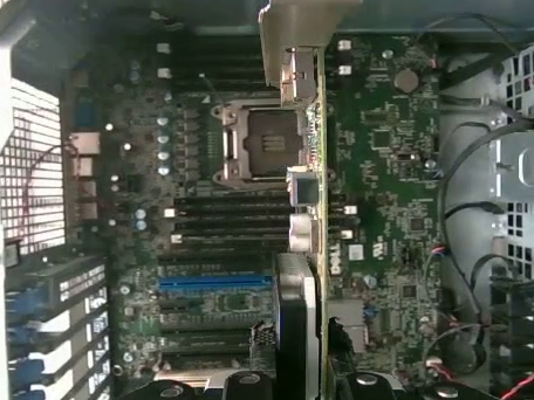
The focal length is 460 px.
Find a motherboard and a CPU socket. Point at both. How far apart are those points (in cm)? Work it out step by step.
Motherboard: pixel (184, 200), depth ≈ 38.5 cm
CPU socket: pixel (262, 143), depth ≈ 38.9 cm
Difference across the image ≈ 8.1 cm
Depth difference = 38.9 - 38.5 = 0.4 cm
Distance = √(difference across the image² + depth difference²) = √(8.1² + 0.4²) = 8.1 cm
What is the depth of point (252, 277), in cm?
39.1
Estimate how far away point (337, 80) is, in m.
0.39
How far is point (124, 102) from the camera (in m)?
0.39
